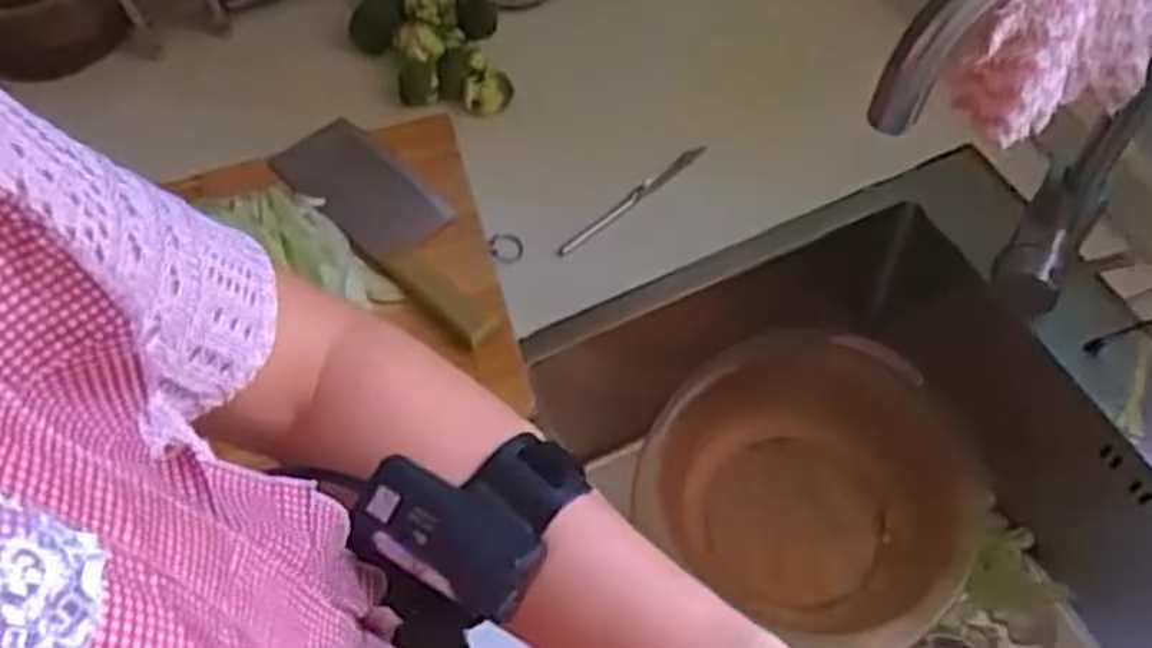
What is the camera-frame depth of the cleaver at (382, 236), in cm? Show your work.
Edges: (296, 141), (497, 323)
Real size across the view ≈ 22.0 cm
Size in pixels = √((497 - 296)² + (323 - 141)²) = 271 px
Focal length ≈ 940 px
Distance = focal length × real size / size in pixels = 940 × 22.0 / 271 = 76.3 cm
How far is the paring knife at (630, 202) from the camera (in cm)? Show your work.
Edges: (555, 255), (702, 146)
Real size across the view ≈ 15.2 cm
Size in pixels = √((702 - 555)² + (255 - 146)²) = 183 px
Distance = focal length × real size / size in pixels = 940 × 15.2 / 183 = 78.1 cm
